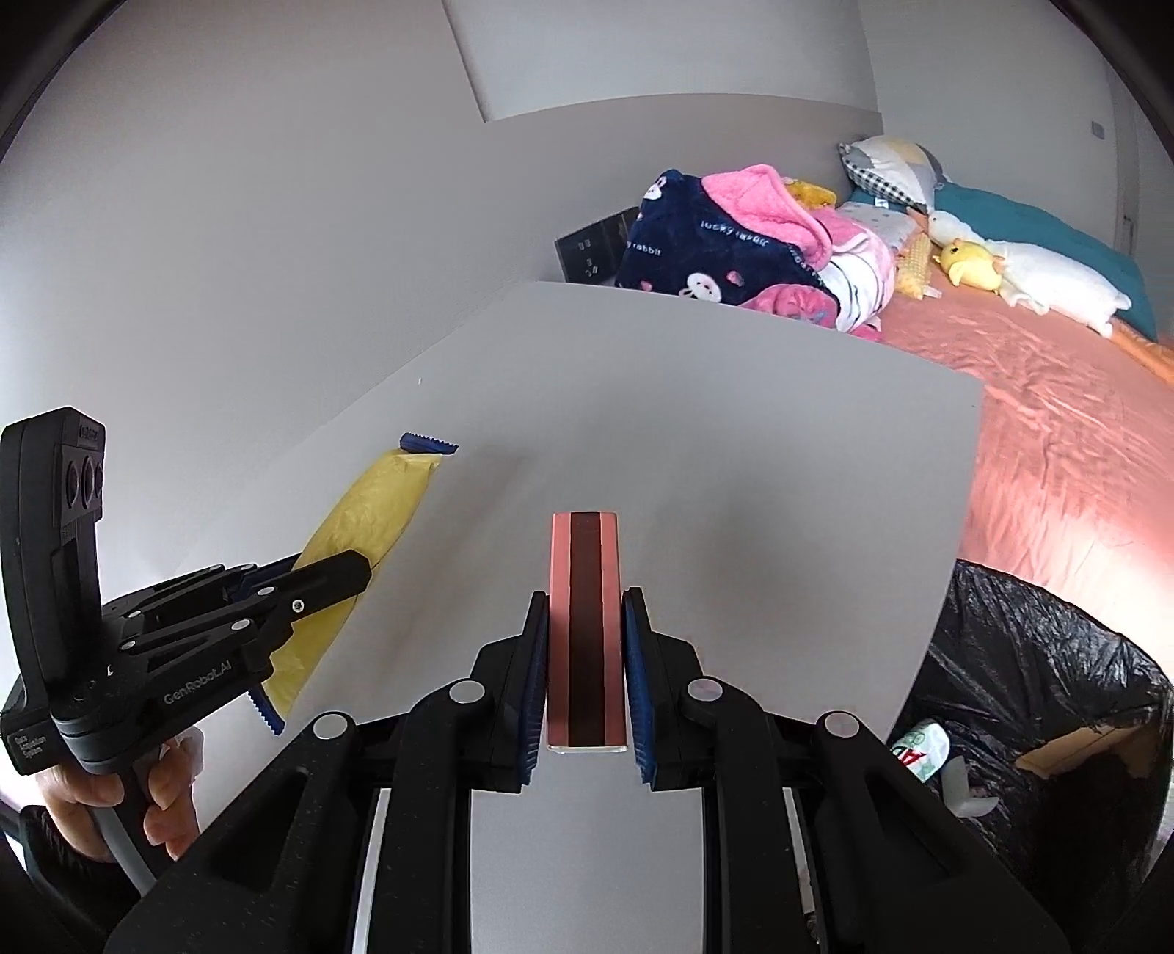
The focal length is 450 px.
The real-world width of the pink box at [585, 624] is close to 1.8 cm.
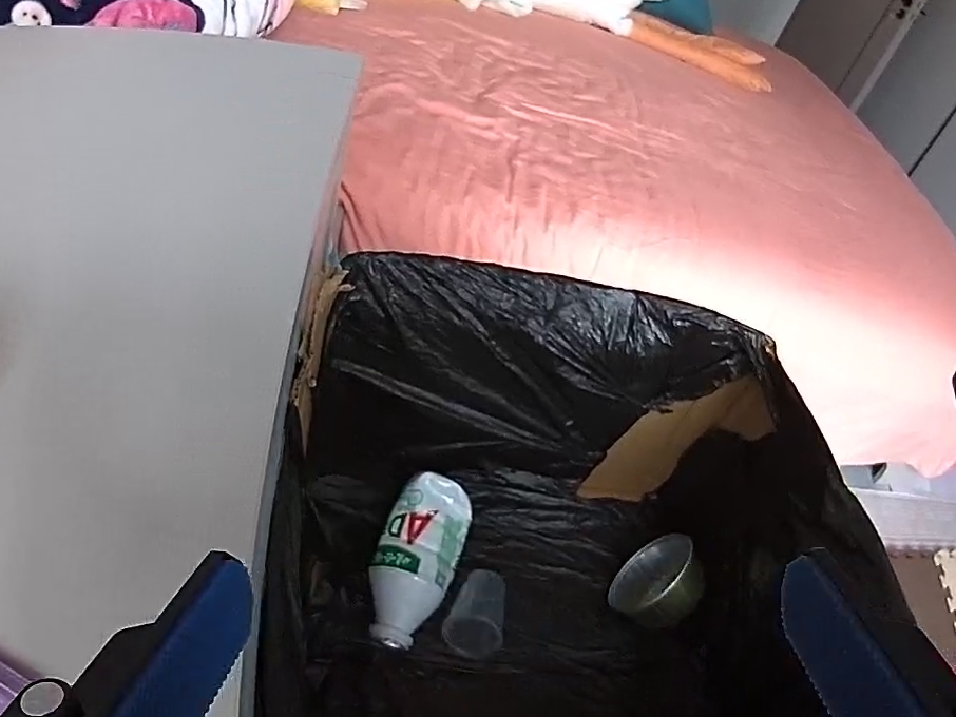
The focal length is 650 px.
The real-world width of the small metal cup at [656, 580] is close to 7.5 cm.
